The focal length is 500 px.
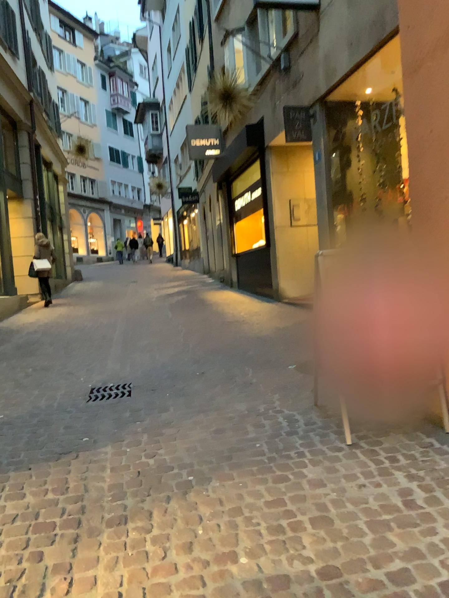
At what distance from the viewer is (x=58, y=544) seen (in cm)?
211

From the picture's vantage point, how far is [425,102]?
296 cm

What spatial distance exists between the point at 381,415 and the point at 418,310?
73 centimetres

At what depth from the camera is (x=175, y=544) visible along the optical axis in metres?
2.06

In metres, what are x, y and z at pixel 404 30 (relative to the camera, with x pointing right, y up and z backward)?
(1.10, 1.59, -3.01)

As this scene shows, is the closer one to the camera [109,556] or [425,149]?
[109,556]

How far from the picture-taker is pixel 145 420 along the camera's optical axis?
11.4 ft

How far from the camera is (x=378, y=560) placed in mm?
1869

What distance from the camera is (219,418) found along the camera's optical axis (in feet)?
11.3

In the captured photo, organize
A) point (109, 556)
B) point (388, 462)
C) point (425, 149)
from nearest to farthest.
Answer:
point (109, 556) < point (388, 462) < point (425, 149)

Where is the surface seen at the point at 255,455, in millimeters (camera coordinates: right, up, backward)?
(178, -927, -2818)

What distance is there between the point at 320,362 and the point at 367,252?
5.92 feet

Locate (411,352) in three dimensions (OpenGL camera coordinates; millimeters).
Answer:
(1156, -371, -3049)

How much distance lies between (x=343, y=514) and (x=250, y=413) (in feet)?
4.45

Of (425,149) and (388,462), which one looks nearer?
(388,462)

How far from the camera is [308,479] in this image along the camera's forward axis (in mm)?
2506

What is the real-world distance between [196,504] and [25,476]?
1034 millimetres

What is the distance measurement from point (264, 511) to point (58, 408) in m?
2.14

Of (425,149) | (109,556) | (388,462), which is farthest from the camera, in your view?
(425,149)

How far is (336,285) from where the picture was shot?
3.07 metres

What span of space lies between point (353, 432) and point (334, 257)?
3.54ft

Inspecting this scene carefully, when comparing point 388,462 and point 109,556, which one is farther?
point 388,462

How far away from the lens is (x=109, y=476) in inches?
106
